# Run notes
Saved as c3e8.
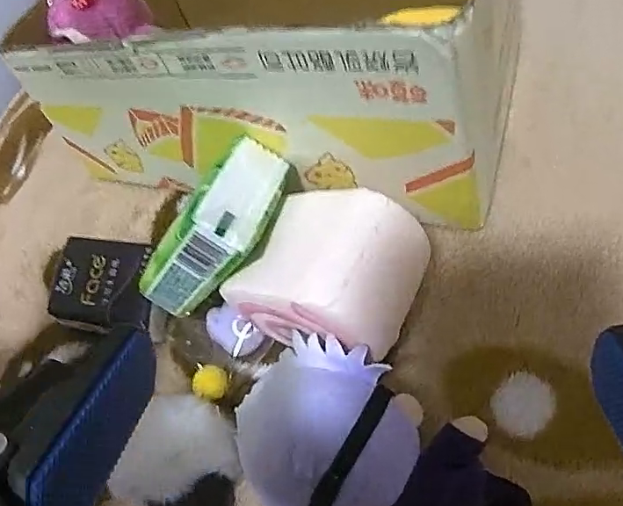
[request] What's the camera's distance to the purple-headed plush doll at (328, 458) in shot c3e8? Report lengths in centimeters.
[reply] 16.7 cm.
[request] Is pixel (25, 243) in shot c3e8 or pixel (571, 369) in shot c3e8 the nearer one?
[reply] It's pixel (571, 369) in shot c3e8.
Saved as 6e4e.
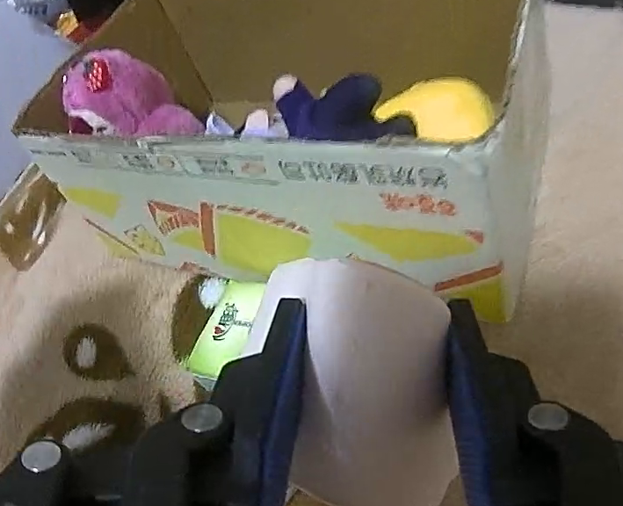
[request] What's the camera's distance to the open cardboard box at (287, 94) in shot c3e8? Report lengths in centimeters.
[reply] Close to 19.2 cm.
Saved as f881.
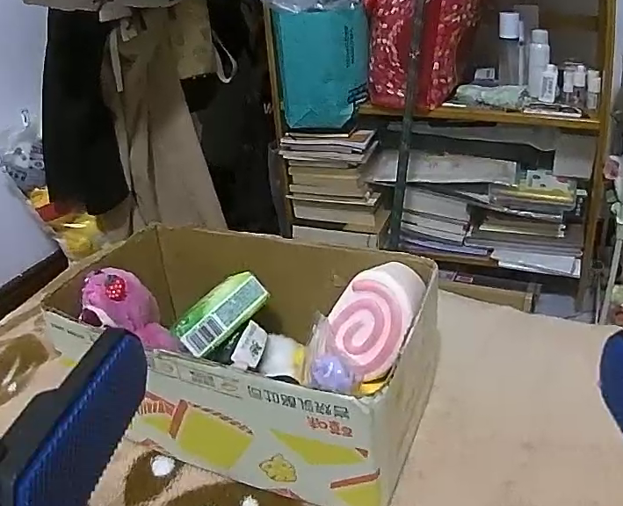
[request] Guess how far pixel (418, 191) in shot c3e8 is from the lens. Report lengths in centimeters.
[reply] It's about 21.9 cm away.
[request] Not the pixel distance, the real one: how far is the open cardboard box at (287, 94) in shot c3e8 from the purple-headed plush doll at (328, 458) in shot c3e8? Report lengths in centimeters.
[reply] About 12.7 cm, straight-line.
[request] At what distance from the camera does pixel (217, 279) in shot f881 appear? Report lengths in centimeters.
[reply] Roughly 45.3 cm.
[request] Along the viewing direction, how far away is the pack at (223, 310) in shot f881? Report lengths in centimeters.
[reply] Maybe 38.7 cm.
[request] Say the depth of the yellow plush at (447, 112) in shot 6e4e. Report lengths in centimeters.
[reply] That's 23.1 cm.
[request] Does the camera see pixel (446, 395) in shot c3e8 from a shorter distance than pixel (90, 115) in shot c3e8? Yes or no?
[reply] Yes
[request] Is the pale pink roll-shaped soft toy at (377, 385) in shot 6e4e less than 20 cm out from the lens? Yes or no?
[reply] Yes
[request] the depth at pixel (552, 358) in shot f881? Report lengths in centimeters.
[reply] The depth is 42.5 cm.
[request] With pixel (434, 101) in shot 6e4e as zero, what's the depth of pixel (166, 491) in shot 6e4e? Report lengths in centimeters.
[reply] My estimate is -17.5 cm.
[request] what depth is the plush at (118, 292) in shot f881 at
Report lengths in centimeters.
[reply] Roughly 35.8 cm.
